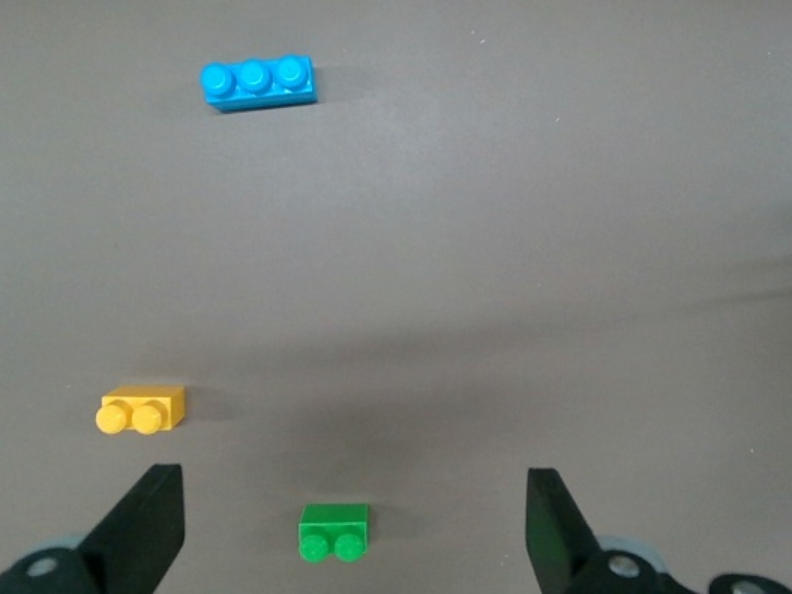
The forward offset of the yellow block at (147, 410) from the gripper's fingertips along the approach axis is 33.7 centimeters.
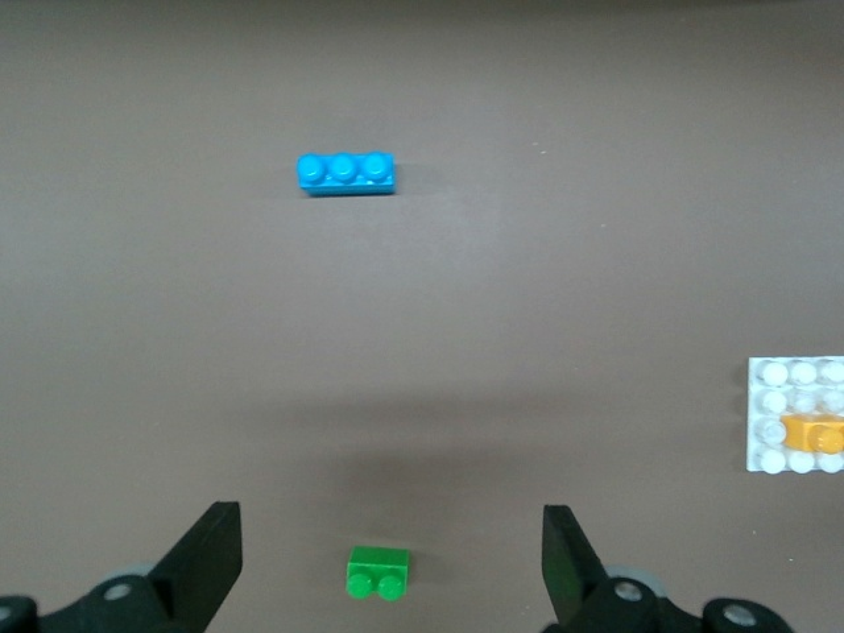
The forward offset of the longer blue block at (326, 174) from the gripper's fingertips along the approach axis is 35.5 centimeters.
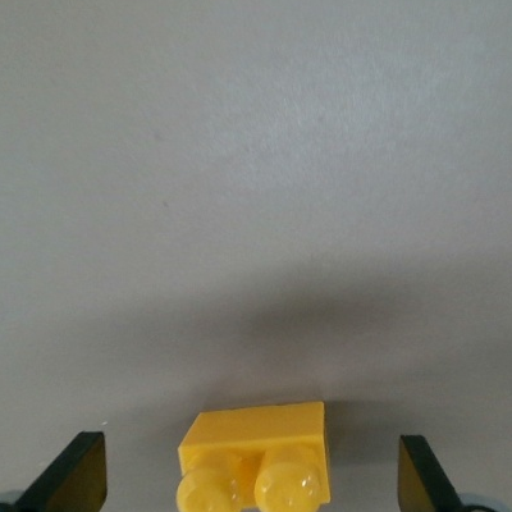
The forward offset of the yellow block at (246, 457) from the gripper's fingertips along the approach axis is 4.1 centimeters.
